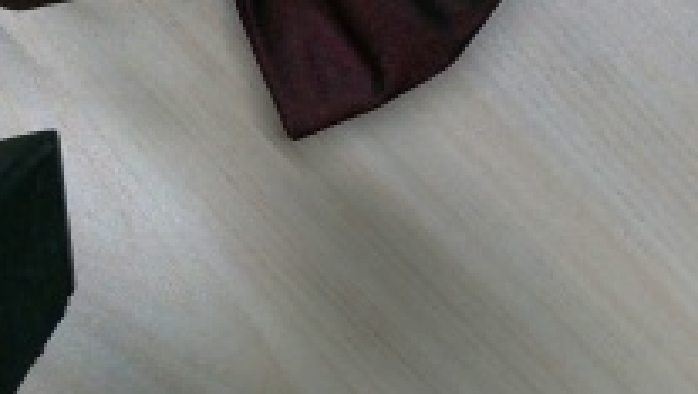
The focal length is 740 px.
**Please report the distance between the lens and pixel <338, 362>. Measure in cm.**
15.8 cm

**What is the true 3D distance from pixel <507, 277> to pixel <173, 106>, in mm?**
77 mm

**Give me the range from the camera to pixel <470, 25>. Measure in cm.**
14.2 cm

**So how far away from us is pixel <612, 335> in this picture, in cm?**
16.1 cm

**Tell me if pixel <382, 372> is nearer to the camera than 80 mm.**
No

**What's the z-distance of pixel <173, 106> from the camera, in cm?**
14.4 cm

